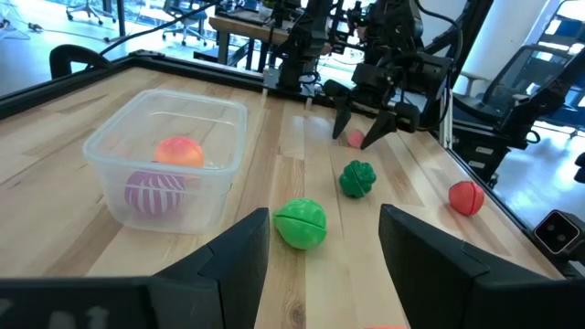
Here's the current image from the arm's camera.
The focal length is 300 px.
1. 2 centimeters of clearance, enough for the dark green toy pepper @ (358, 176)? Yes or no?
no
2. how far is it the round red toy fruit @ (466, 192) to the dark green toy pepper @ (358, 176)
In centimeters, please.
about 16.8 centimeters
